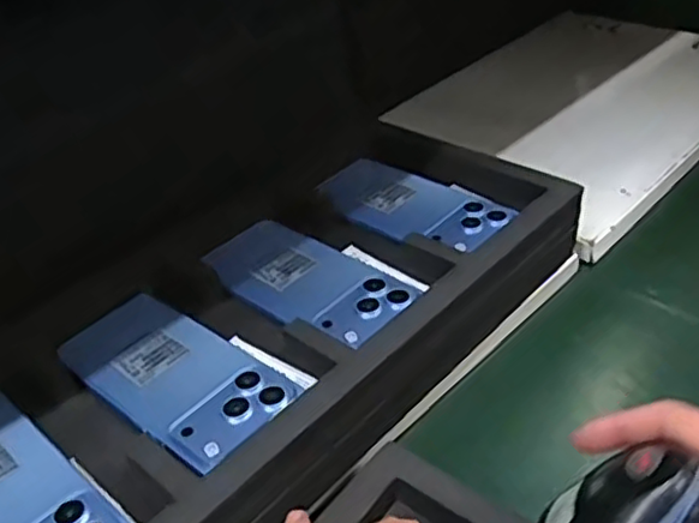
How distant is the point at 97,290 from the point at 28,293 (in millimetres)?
42

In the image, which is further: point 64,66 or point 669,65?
point 669,65

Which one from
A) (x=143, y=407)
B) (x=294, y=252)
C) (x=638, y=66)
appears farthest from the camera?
(x=638, y=66)

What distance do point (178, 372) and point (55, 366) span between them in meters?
0.077

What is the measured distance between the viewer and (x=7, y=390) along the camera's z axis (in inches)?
16.72

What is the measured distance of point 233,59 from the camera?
57.2 centimetres

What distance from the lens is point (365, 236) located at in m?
0.536

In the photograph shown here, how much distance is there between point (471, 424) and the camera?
49.3 centimetres

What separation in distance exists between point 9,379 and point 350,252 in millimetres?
236

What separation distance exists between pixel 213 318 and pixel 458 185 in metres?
0.220

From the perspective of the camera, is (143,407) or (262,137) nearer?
(143,407)

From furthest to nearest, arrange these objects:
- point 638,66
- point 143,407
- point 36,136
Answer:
point 638,66 → point 36,136 → point 143,407

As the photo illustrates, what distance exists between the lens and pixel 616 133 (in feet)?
2.287

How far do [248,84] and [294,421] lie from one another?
29.8cm

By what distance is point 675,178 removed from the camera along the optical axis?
62.6cm

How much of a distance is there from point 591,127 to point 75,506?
22.05 inches

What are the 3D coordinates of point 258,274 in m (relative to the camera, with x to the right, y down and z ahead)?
(-0.062, 0.009, 0.503)

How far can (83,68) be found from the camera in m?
0.493

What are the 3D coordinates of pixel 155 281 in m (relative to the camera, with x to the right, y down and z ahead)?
(-0.130, 0.013, 0.488)

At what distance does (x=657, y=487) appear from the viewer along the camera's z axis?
28.4 centimetres

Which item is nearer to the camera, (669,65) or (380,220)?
(380,220)

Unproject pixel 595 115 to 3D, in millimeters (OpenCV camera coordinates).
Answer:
(241, -143, 717)

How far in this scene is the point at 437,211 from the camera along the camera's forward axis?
21.40 inches
